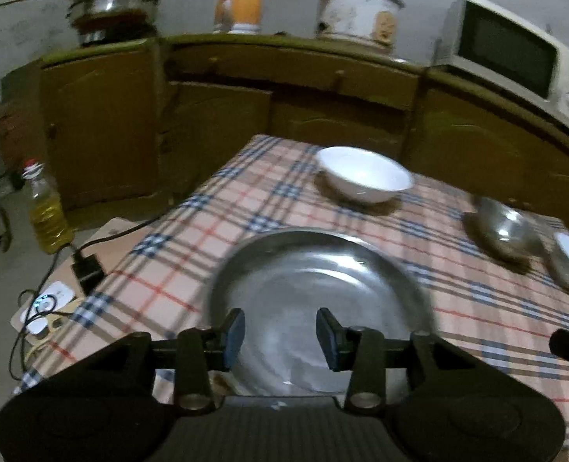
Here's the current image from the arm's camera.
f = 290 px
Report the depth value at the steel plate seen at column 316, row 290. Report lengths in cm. I'd estimate 28.6 cm.
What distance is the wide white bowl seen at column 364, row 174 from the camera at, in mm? It's roughly 486 mm from the lens.
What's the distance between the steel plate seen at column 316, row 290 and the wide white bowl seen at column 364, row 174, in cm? 27.6 cm
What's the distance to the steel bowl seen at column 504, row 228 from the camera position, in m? Looks like 0.431 m.
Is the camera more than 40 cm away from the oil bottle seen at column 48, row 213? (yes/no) yes
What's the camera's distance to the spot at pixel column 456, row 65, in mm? I'd say 597 mm.
